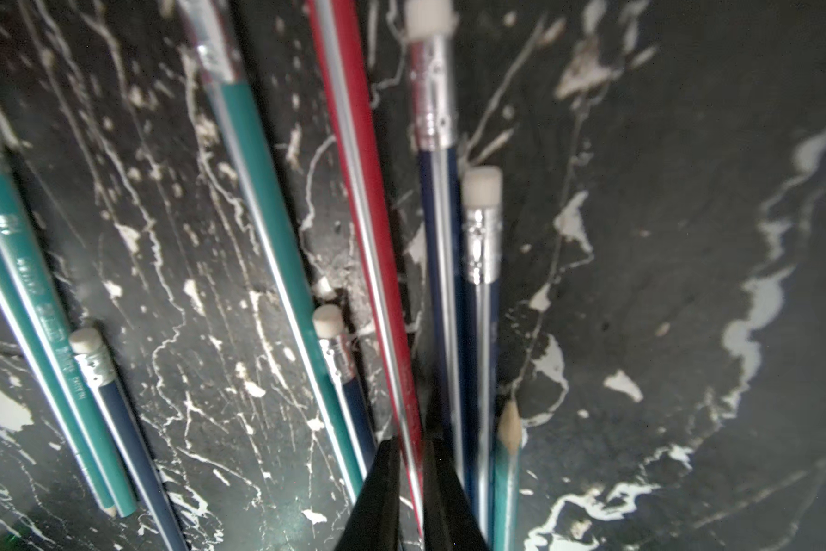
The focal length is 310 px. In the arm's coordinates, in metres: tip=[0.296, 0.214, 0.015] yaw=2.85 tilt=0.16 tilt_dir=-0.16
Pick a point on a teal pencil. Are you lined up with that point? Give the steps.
Teal pencil: pixel (64, 367)
Spot straight below the gripper: (415, 454)
Gap right in the image ≈ -0.120 m
Gap up in the image ≈ 0.015 m
Image right, in the arm's axes = (cos(yaw), sin(yaw)) = (cos(2.85), sin(2.85)) = (-0.958, 0.287)
Image up, in the arm's axes = (-sin(yaw), cos(yaw)) = (-0.287, -0.958)
Move = gap right × image right + gap up × image up = -0.120 × (-0.958, 0.287) + 0.015 × (-0.287, -0.958) = (0.111, -0.049) m
Goal = tip + move = (0.296, 0.214) + (0.111, -0.049) = (0.407, 0.165) m
Distance to move = √(0.111² + (-0.049)²) = 0.121 m
Lined up (within 0.02 m)? 0.121 ≥ 0.02, so no
